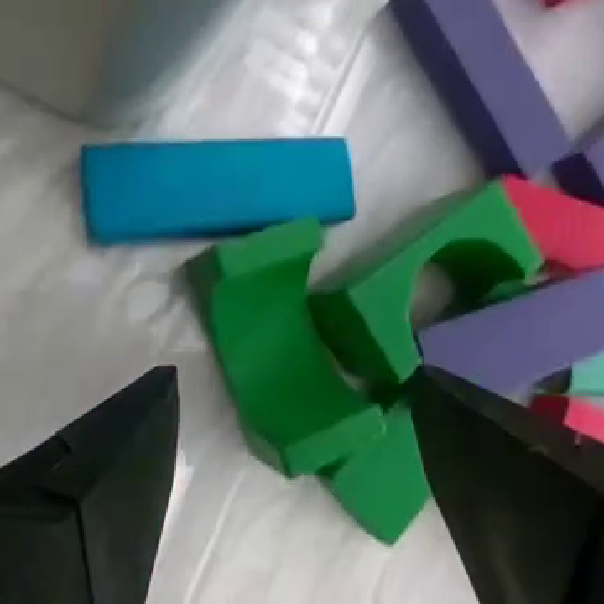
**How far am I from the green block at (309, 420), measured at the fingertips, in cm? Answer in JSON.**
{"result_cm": 3.7}

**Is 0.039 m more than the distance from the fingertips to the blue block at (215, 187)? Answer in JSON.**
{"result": false}

